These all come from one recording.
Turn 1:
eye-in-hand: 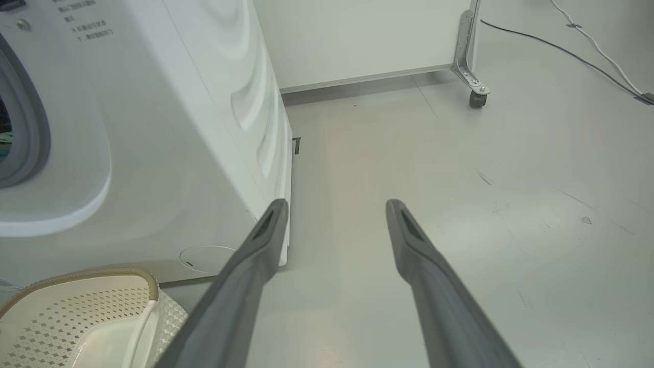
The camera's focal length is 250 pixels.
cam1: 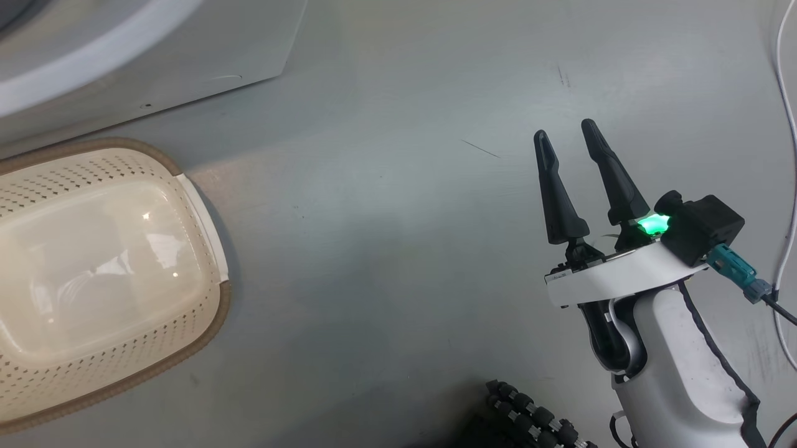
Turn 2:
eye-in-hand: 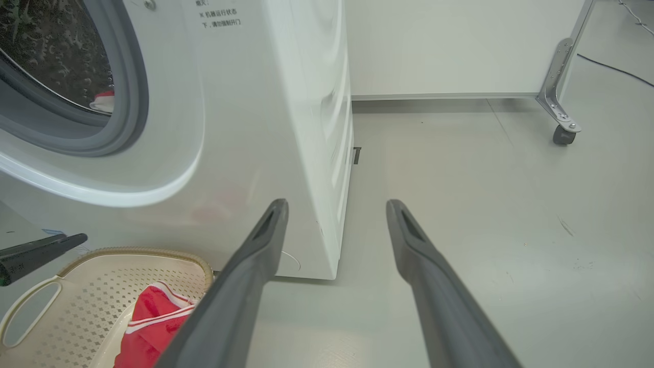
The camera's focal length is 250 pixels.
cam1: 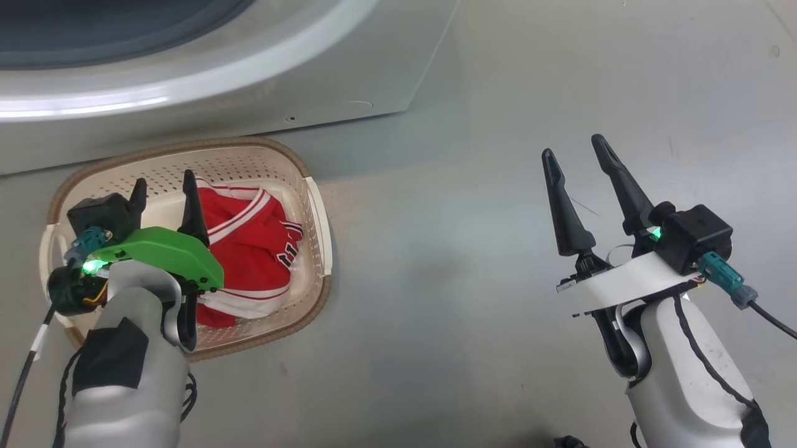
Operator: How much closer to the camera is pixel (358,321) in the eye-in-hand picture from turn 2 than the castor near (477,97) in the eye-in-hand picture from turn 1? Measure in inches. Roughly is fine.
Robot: 12 inches
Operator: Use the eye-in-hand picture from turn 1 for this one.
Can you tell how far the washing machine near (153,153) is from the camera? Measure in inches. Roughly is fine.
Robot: 10 inches
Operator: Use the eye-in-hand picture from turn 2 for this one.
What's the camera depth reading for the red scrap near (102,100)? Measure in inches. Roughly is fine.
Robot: 14 inches
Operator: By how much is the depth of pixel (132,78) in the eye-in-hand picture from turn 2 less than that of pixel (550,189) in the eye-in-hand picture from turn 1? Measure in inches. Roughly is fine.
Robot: 12 inches
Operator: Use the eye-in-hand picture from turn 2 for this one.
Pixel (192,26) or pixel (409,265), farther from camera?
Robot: pixel (192,26)
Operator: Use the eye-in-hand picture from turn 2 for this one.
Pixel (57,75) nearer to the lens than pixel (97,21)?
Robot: nope
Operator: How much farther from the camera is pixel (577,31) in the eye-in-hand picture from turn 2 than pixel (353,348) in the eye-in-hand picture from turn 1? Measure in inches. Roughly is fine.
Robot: 8 inches
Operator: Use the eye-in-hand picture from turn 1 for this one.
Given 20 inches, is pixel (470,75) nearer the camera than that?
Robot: nope
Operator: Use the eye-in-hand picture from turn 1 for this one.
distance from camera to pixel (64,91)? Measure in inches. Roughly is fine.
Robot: 9 inches
